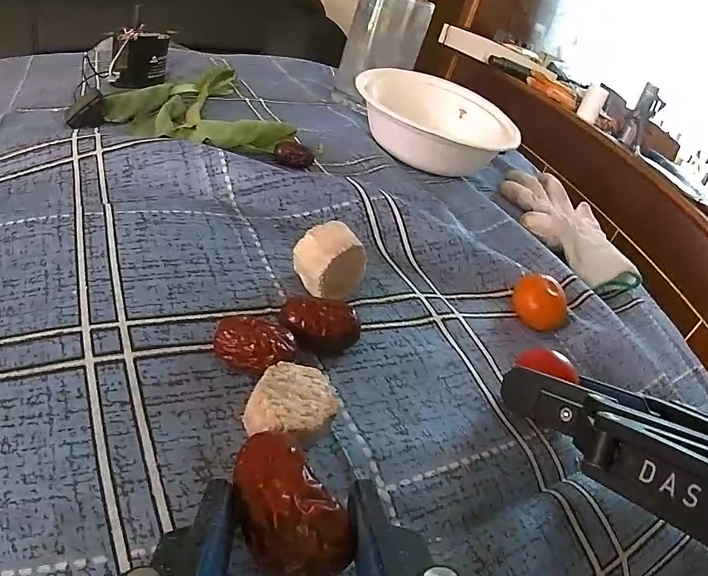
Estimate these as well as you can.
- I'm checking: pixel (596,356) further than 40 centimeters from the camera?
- No
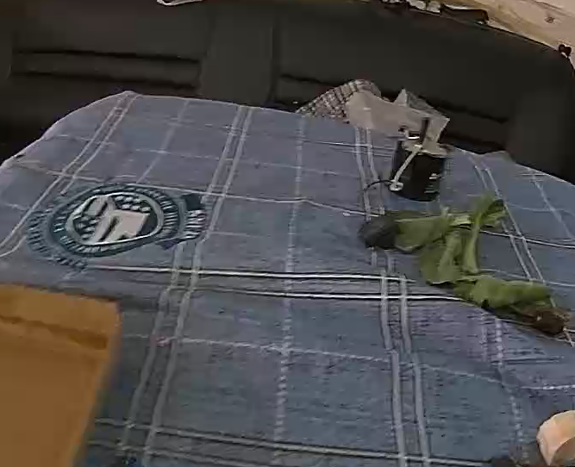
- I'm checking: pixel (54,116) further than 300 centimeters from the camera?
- No
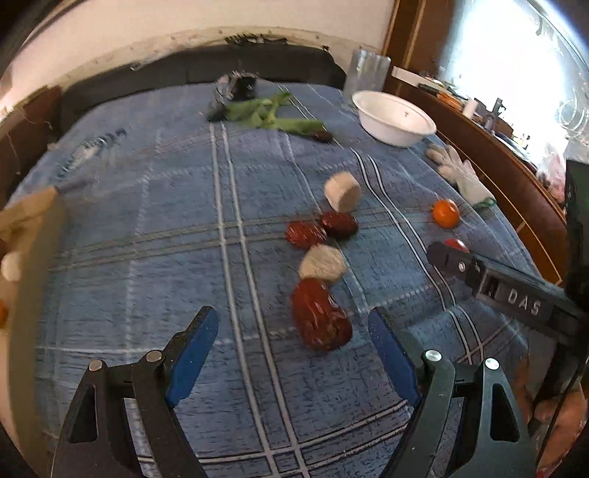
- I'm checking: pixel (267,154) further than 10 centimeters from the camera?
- Yes
